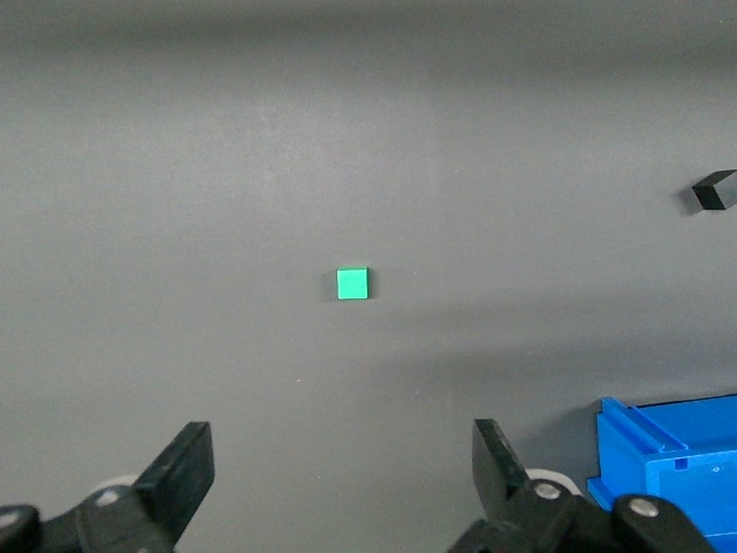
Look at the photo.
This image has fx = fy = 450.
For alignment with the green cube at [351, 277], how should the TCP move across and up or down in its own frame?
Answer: left: 1.5 centimeters, up: 3.4 centimeters
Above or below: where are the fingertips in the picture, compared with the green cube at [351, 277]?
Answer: below
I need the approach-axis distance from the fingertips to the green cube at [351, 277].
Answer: 38.6 centimeters
